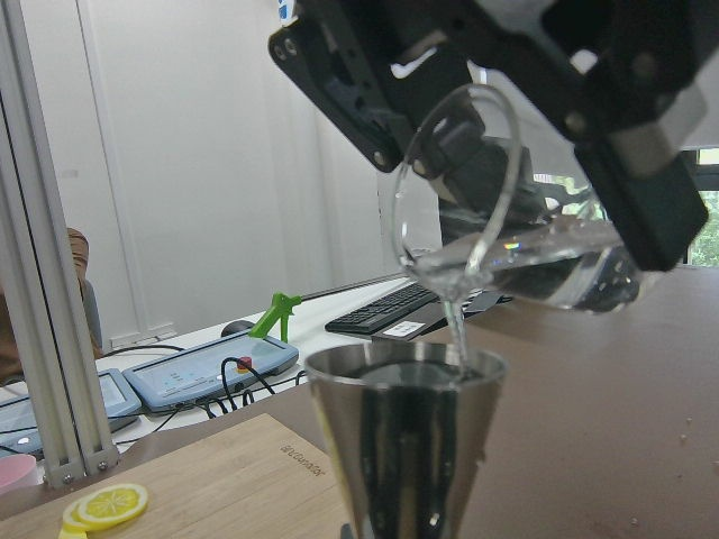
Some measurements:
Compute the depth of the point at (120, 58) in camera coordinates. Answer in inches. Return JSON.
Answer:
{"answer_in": 90.9}
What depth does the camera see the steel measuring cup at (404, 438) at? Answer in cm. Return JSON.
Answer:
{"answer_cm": 12.4}
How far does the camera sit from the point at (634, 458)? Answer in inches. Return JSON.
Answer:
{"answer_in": 19.6}
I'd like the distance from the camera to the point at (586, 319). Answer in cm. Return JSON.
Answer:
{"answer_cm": 88.0}
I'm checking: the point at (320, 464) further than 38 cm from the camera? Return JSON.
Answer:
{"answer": true}
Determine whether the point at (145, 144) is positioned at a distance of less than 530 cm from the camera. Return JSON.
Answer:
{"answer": true}
